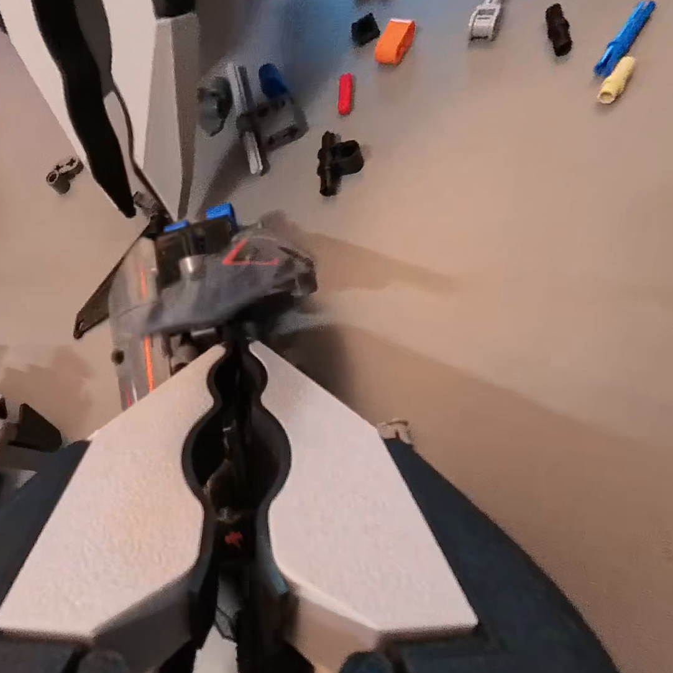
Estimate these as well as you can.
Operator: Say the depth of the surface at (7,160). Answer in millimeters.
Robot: I'd say 236 millimeters.
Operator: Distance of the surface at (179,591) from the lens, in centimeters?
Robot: Roughly 6.1 centimeters from the viewpoint.
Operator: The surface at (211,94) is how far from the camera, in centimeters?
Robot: Depth: 21.0 centimeters.
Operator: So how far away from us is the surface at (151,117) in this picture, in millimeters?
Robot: It's 153 millimeters away.
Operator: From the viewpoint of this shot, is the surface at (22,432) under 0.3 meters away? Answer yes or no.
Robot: yes
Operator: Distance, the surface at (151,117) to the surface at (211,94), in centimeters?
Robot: roughly 6.5 centimeters
